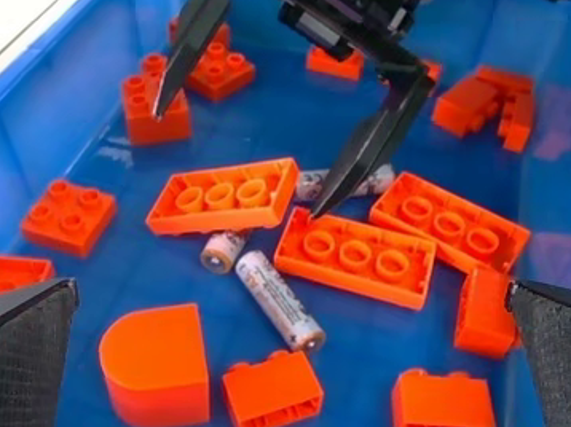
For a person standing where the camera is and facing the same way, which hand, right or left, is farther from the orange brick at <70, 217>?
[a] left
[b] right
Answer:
b
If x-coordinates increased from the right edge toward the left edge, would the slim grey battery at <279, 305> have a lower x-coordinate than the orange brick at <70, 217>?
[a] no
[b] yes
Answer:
b
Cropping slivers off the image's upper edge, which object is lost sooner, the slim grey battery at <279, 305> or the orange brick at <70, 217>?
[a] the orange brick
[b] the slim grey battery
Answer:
a
